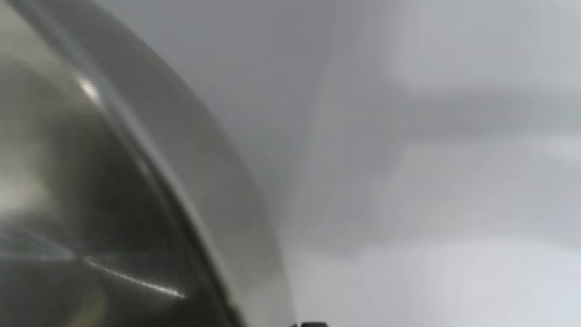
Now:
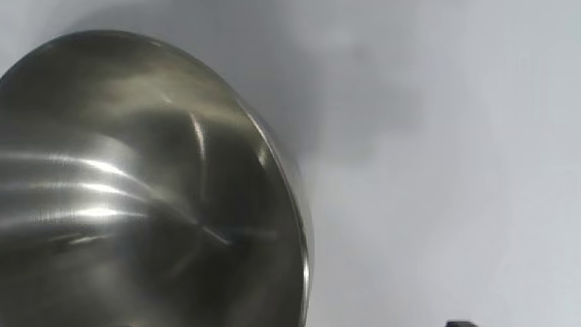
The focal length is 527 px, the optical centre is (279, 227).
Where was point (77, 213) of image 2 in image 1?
out of view
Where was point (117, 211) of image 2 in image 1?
out of view
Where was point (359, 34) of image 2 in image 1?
out of view
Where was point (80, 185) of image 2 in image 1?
out of view
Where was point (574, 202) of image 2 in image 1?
out of view
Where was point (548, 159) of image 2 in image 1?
out of view
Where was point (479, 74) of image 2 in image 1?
out of view
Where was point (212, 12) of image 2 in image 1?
out of view
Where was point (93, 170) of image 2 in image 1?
out of view
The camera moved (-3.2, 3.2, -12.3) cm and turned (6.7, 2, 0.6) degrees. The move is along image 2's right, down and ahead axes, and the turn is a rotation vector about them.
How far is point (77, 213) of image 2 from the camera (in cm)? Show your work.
In image 1: out of view, so can't triangulate
Depth by eye ≈ 24.7 cm
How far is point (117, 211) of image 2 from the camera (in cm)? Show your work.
In image 1: out of view, so can't triangulate
Depth by eye ≈ 26.3 cm
